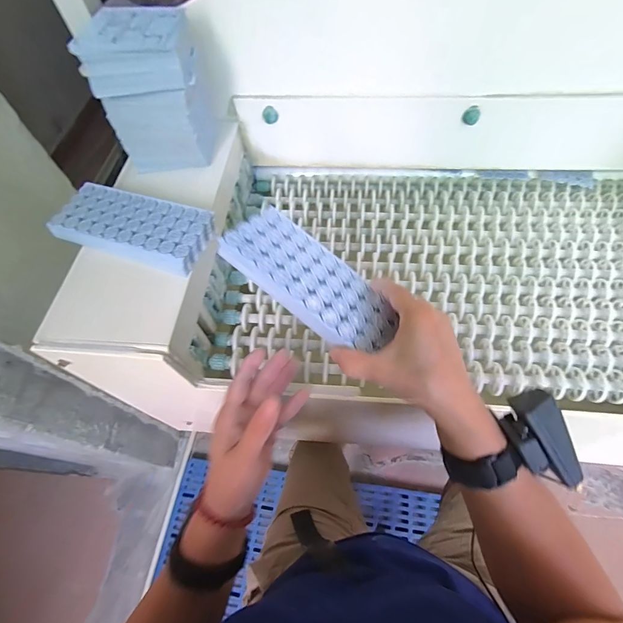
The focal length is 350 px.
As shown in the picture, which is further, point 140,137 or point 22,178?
point 22,178

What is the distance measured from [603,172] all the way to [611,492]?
1160 millimetres

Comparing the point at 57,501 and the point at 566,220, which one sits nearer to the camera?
the point at 566,220

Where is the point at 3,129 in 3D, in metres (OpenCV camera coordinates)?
(-0.504, -0.297, 0.579)

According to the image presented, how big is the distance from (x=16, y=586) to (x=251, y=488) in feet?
5.282

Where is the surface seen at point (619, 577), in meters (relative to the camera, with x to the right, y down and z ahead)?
(1.092, 0.945, 1.212)

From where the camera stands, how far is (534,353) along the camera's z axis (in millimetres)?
454

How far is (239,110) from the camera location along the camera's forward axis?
548 mm

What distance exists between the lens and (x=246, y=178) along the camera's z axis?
60.6cm

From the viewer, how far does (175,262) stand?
395 mm

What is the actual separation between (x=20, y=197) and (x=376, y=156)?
63.2cm

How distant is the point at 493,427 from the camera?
0.270 meters

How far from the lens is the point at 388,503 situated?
45.84 inches

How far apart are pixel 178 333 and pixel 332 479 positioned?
0.468m

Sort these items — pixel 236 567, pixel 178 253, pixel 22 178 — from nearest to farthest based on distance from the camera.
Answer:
1. pixel 236 567
2. pixel 178 253
3. pixel 22 178

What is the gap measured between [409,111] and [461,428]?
1.689 feet

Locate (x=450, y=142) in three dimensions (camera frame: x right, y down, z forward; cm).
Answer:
(23.3, -28.4, 58.6)

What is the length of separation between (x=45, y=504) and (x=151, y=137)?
1.465 meters

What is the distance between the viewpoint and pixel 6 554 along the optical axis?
1235 mm

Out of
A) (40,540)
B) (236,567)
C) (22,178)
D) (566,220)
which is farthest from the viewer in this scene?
(40,540)

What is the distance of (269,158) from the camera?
2.026ft

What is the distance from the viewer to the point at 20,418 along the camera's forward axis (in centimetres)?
64.7

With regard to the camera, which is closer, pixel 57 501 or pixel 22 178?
pixel 22 178
